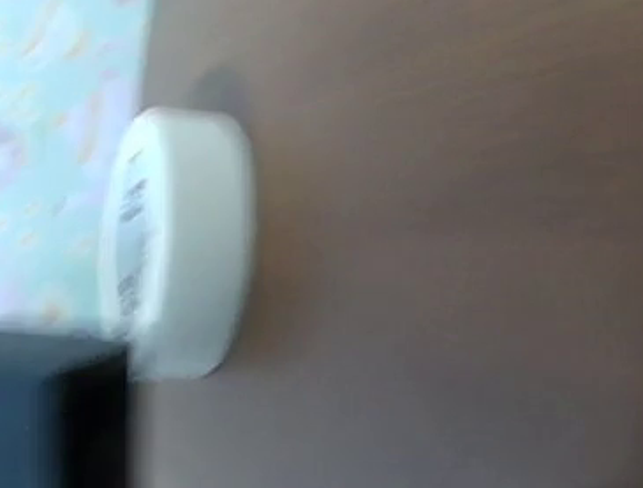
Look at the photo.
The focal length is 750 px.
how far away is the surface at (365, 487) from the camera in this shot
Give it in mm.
208

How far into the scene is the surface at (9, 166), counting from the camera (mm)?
510

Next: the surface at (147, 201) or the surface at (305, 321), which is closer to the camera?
surface at (305, 321)

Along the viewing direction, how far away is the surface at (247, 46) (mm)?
309

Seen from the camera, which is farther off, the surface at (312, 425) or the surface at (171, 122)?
surface at (171, 122)

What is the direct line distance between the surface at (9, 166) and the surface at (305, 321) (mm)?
359

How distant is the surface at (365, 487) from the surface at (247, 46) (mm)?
190

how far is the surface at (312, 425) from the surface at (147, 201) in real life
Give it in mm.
149

